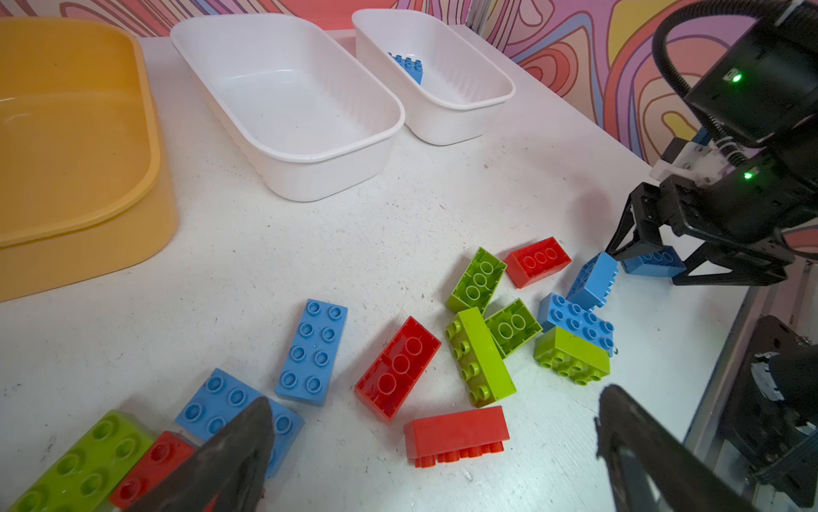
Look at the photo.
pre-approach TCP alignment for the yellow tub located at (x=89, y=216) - 18.8 centimeters to the left, 2.9 centimeters up
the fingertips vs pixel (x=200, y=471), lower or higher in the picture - higher
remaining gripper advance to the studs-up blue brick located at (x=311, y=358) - 8.6 centimeters
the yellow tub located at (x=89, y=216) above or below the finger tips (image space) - above
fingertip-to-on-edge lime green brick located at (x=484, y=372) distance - 13.0 centimeters
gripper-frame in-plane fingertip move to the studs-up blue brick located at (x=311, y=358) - 6.8 centimeters to the left, 6.3 centimeters down
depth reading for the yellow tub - 16.9 centimeters
